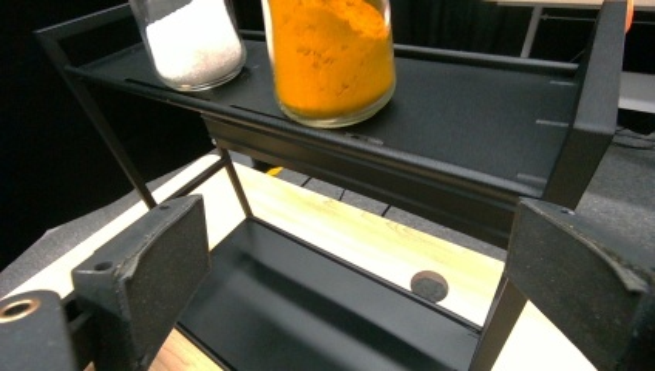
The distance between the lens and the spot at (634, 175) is 136.4 cm.
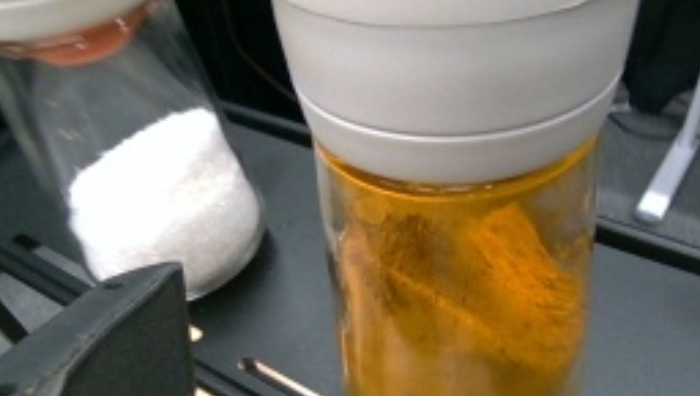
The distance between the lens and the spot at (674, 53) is 171.2 cm.
